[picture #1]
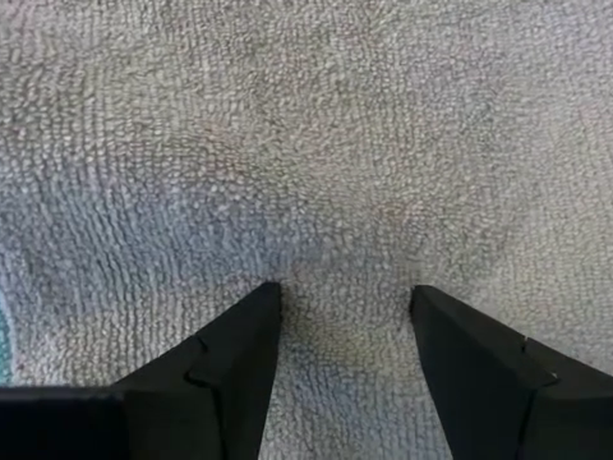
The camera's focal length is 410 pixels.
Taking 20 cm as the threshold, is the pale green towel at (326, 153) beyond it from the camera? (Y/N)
N
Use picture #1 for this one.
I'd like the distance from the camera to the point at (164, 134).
10.3 cm
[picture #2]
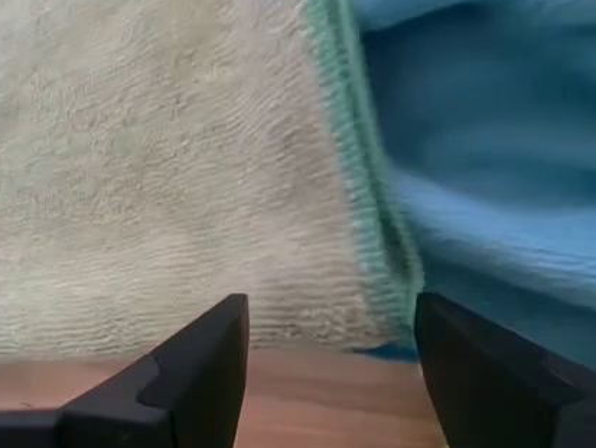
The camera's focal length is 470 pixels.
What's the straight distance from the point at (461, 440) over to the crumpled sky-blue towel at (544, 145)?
6.4 cm
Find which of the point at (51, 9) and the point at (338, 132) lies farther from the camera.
the point at (51, 9)
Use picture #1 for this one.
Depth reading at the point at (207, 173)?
10.2 cm
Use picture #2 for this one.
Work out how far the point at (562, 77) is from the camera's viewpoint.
9.9 cm
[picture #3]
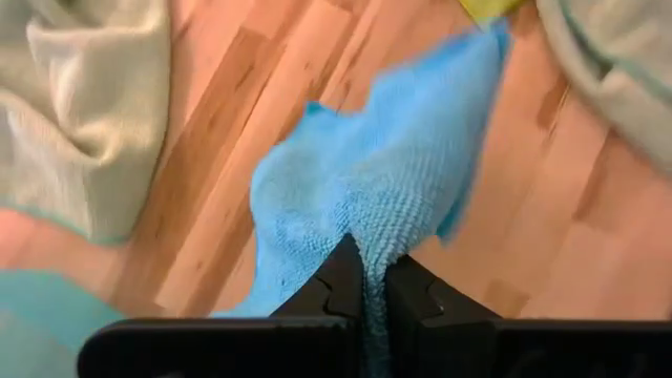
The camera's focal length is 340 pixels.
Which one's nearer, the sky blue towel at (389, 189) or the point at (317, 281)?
the point at (317, 281)
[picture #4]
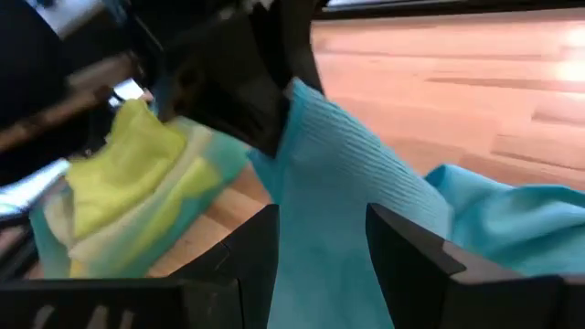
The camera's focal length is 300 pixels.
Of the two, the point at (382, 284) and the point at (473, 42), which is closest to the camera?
the point at (382, 284)
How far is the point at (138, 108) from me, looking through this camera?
38.9 cm
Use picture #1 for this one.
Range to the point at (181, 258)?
10.6 cm
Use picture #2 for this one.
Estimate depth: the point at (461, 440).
8.4 cm
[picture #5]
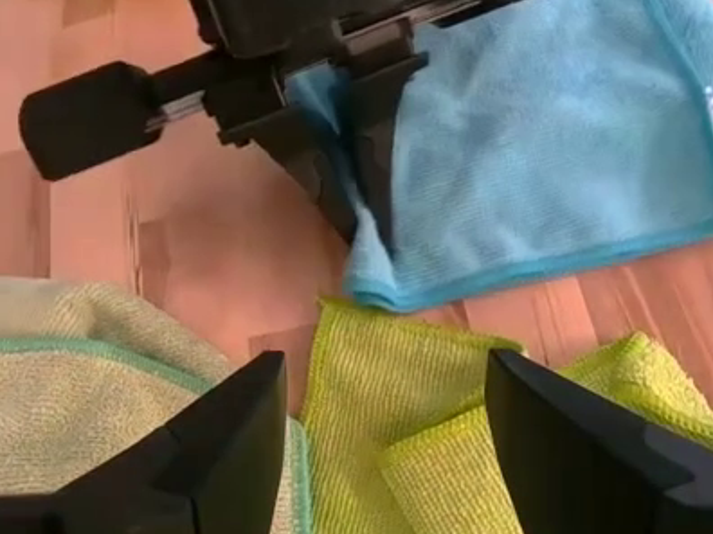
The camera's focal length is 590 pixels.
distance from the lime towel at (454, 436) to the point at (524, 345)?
4.9 cm
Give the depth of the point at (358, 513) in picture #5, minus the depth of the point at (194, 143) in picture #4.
-16.0 cm
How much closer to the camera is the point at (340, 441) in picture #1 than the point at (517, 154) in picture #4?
16.0 cm
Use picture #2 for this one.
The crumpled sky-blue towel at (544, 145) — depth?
10.3 cm
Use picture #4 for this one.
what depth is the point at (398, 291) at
7.9 cm
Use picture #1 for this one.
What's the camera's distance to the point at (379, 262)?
10.7 cm
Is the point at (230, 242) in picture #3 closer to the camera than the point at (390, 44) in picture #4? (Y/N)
Y
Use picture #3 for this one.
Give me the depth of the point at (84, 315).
25.3 cm
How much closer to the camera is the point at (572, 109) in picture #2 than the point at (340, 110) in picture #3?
16.7 cm
